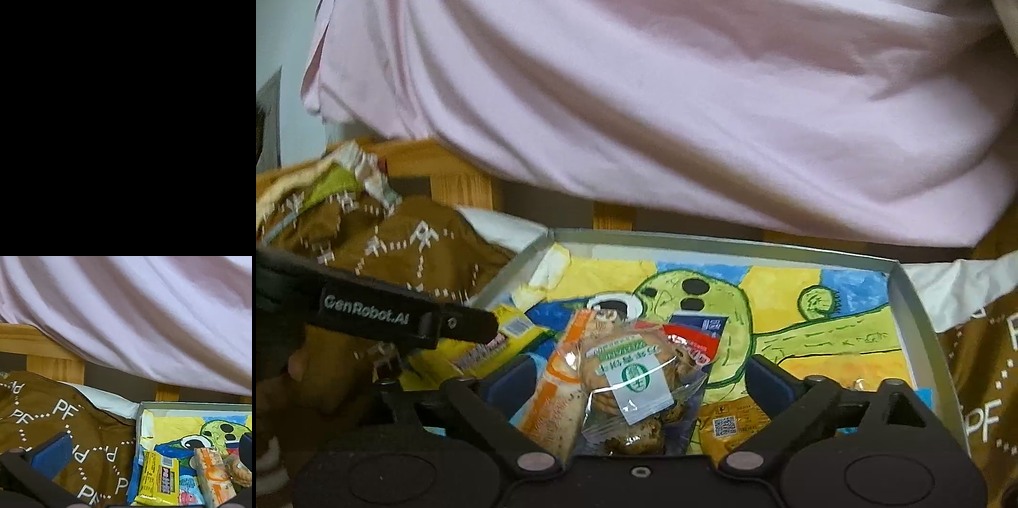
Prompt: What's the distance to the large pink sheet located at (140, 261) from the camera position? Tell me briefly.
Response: I'd estimate 40.7 cm.

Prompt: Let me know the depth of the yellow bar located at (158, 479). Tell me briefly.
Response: I'd estimate 32.2 cm.

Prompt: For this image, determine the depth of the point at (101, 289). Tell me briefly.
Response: About 42.6 cm.

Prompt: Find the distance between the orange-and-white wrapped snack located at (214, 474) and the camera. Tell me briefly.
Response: It's roughly 32.3 cm from the lens.

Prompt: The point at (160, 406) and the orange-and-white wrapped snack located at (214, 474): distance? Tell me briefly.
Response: I get 17.8 cm.

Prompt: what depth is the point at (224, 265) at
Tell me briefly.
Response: Roughly 41.7 cm from the viewpoint.

